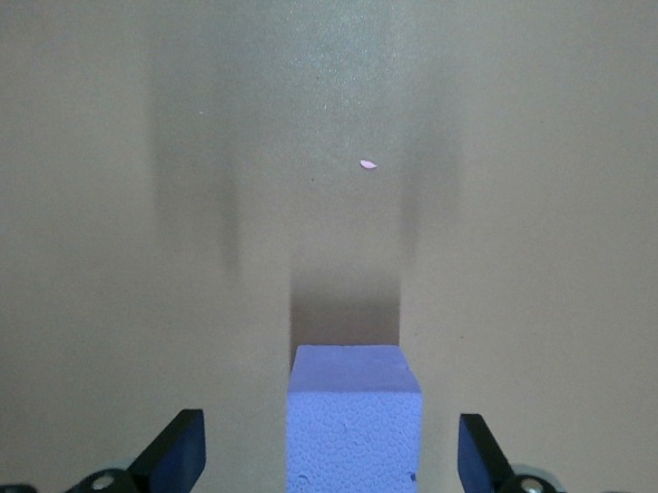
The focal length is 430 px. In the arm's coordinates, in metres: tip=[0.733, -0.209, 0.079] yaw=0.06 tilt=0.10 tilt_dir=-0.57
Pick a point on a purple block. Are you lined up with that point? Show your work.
Purple block: at (354, 400)
Where the gripper would land: (331, 408)
Offset right in the picture ≈ 0.010 m
Offset up in the picture ≈ 0.003 m
Picture right, in the arm's axes = (cos(yaw), sin(yaw)) = (cos(0.06), sin(0.06)) = (0.998, 0.060)
Picture up, in the arm's axes = (-sin(yaw), cos(yaw)) = (-0.060, 0.998)
Move = offset right × picture right + offset up × picture up = 0.010 × (0.998, 0.060) + 0.003 × (-0.060, 0.998) = (0.010, 0.004) m
Goal = tip + move = (0.733, -0.209) + (0.010, 0.004) = (0.743, -0.205) m
Length of the move = √(0.010² + 0.004²) = 0.011 m
Lined up (within 0.02 m)? 0.011 < 0.02, so yes
